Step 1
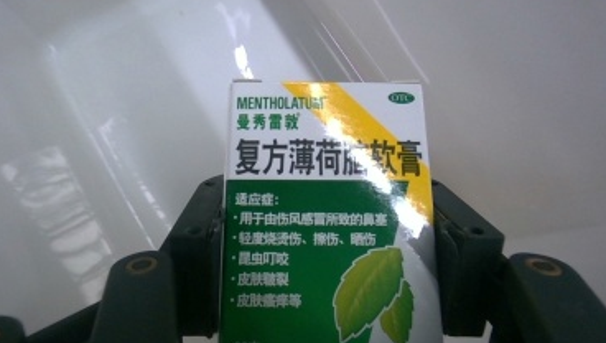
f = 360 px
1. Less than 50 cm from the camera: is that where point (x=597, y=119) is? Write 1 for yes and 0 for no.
1
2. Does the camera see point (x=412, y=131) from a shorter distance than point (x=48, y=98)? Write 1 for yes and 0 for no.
1
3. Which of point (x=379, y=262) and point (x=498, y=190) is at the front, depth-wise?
Point (x=379, y=262)
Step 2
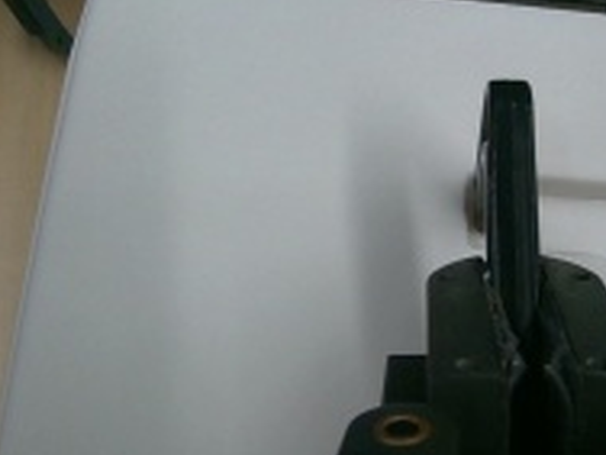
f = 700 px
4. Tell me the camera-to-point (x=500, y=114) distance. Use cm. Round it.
Around 12 cm
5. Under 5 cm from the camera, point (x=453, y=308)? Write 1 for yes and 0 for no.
0
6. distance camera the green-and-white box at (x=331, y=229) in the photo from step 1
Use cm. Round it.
Around 9 cm
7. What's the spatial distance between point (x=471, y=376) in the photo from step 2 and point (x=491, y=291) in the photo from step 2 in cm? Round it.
Around 3 cm
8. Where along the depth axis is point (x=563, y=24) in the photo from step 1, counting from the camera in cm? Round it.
Around 25 cm
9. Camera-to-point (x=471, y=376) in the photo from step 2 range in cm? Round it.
Around 8 cm
